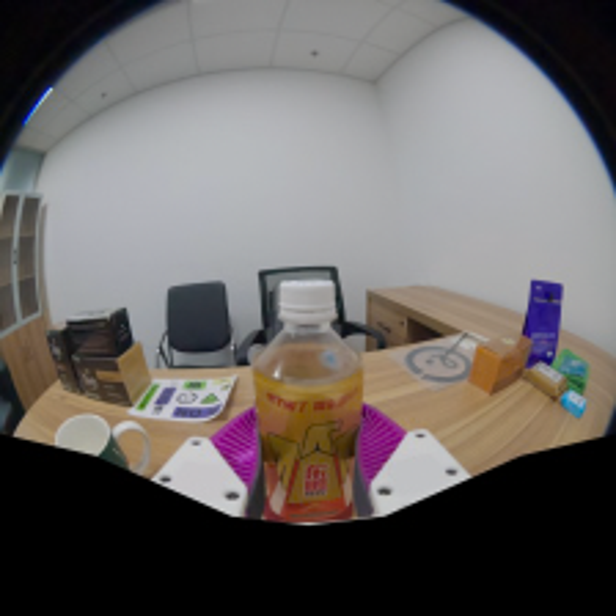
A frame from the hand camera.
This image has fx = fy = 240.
> Pixel (229, 149) is how far from the camera? Measure in feet.
4.0
> Do you think pixel (444, 298) or pixel (204, 235) is closer to the camera?
pixel (444, 298)
> Estimate the real-world distance between pixel (147, 240) and pixel (314, 182). Measure in feet.
3.8
> whats closer to the camera pixel (441, 314) or pixel (147, 240)
pixel (441, 314)
> How far does the camera sit from pixel (314, 182)? Measure in feet.
4.6
